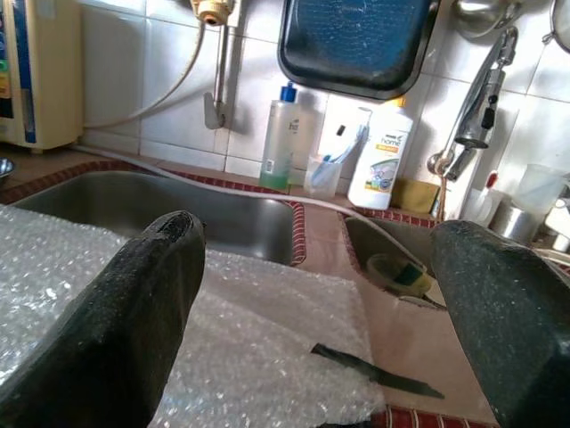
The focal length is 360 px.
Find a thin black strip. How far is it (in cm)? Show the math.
Pixel: (374, 371)
Endpoints: (311, 348), (443, 399)
Apparent span = √((443 − 311)² + (399 − 348)²) = 142 px
Physical span ≈ 11.5 cm
Depth = focal length × physical span ÷ apparent span = 360 × 11.5 ÷ 142 = 29.2 cm
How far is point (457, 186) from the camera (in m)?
0.72
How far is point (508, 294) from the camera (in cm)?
6.9
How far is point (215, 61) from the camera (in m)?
0.73
